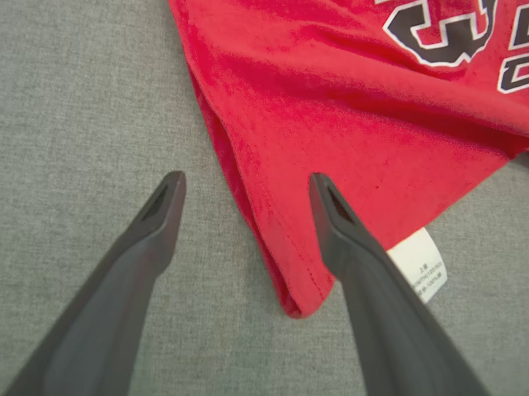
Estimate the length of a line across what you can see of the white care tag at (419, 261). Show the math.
Actual span ~ 3.1 cm
Edges: (405, 239), (438, 289)
Span in pixels = sqrt((438 - 405)**2 + (289 - 239)**2) = 60 px
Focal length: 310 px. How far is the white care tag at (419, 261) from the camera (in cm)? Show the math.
Distance = focal length * actual span / span in pixels = 310 * 3.1 / 60 = 16.0 cm
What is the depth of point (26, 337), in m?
0.114
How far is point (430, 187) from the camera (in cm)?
16.8
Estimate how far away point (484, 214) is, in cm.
17.3
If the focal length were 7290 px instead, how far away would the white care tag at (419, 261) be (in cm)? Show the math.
Distance = focal length * actual span / span in pixels = 7290 * 3.1 / 60 = 376.6 cm
